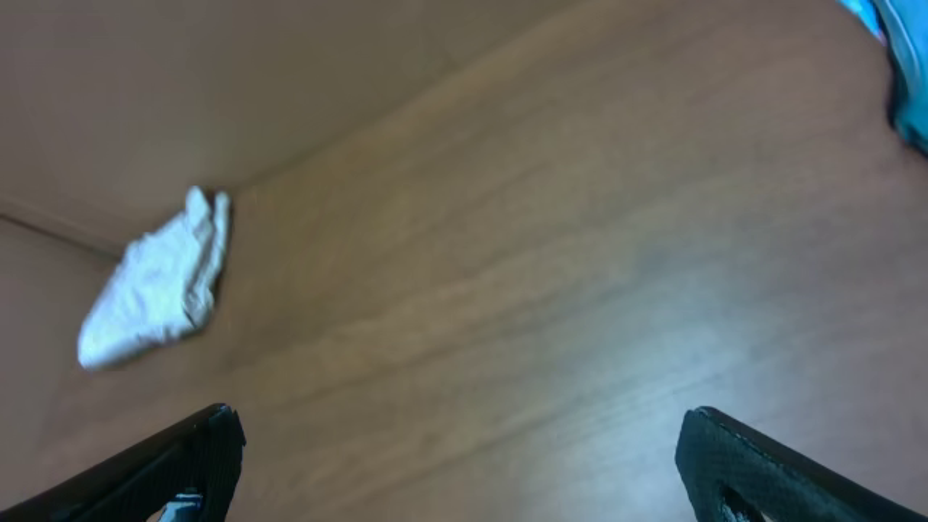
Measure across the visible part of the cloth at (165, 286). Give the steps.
Actual size: about 32.9 cm
Edges: (123, 358), (221, 193)
Size in the image = sqrt((221 - 123)^2 + (358 - 193)^2) = 192 px
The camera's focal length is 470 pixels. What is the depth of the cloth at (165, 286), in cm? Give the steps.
Depth = focal length * actual size / size in the image = 470 * 32.9 / 192 = 80.5 cm
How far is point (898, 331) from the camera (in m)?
0.34
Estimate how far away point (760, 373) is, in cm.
36.5
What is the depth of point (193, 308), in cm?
74.2
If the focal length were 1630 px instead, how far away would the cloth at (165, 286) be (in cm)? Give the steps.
Depth = focal length * actual size / size in the image = 1630 * 32.9 / 192 = 279.3 cm
